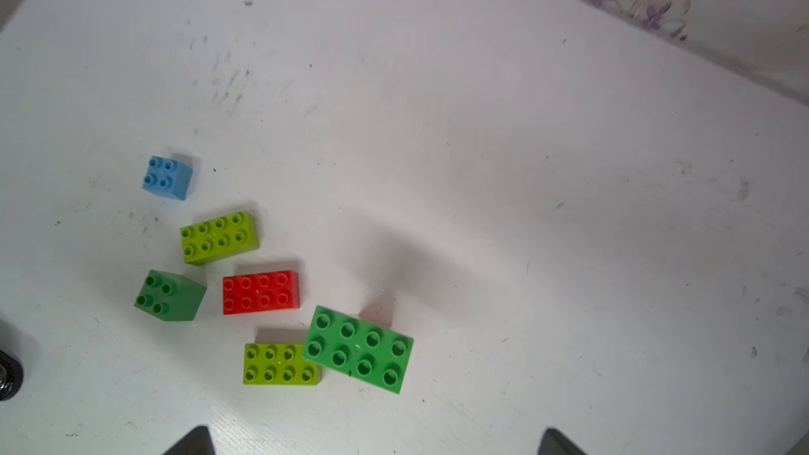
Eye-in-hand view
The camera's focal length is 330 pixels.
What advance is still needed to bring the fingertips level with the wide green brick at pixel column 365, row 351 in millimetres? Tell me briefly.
Something like 95 mm.
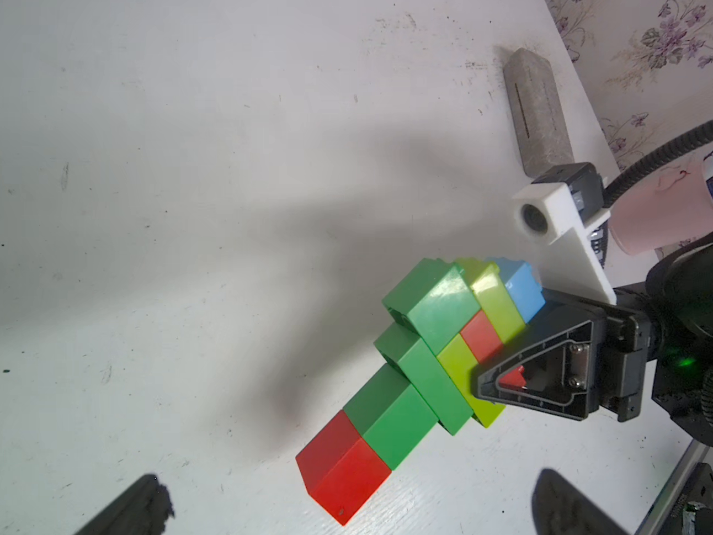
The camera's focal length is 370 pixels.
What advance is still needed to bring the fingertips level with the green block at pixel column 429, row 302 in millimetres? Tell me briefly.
Something like 116 mm.
